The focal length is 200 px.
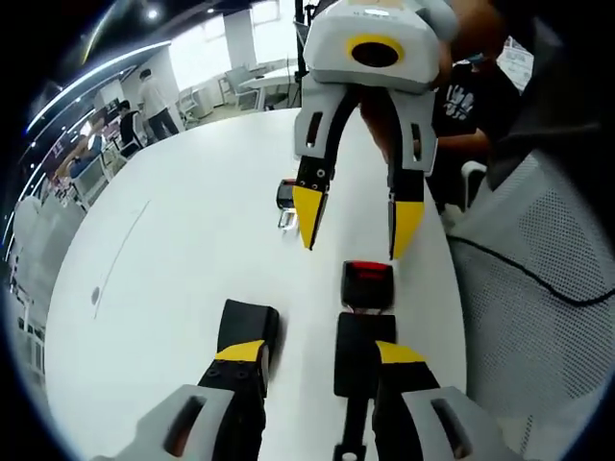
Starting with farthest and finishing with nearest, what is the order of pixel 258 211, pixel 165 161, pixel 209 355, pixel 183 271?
1. pixel 165 161
2. pixel 258 211
3. pixel 183 271
4. pixel 209 355

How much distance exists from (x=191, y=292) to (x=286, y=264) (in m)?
0.126

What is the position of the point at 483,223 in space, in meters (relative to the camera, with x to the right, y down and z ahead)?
(0.205, -0.027, 0.187)

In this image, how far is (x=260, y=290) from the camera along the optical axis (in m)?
0.211

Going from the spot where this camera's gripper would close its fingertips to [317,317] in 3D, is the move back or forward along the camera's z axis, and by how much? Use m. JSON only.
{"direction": "forward", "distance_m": 0.076}

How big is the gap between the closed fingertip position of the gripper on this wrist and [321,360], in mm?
71

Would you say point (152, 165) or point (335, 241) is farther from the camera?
point (152, 165)

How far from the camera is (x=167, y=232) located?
0.894 ft

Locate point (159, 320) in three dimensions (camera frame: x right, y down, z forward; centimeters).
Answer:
(-19.9, 9.6, 19.0)

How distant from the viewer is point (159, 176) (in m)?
0.395

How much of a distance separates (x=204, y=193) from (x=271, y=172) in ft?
0.424

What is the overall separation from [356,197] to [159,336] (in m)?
0.329

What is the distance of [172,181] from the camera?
0.363m

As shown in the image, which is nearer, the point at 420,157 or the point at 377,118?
the point at 420,157

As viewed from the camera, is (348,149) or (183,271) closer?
(183,271)

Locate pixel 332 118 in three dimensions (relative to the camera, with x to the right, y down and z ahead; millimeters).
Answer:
(11, -87, 121)

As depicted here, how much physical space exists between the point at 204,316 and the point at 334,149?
0.213m

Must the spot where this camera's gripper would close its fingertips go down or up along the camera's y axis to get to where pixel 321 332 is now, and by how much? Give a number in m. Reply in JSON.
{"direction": "down", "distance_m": 0.026}

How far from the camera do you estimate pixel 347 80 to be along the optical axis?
102 millimetres

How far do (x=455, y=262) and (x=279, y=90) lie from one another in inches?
93.73

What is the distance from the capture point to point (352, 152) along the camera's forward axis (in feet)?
1.175

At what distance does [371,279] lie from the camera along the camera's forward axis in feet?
0.586

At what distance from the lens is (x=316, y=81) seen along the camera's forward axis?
111 mm

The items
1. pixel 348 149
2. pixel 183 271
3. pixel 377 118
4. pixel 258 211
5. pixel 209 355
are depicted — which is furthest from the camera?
pixel 348 149

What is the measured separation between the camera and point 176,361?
0.162 m

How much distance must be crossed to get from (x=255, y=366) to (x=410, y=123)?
0.558ft

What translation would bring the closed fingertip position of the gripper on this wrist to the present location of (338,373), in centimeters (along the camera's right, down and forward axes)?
(1.4, 4.5, 2.5)
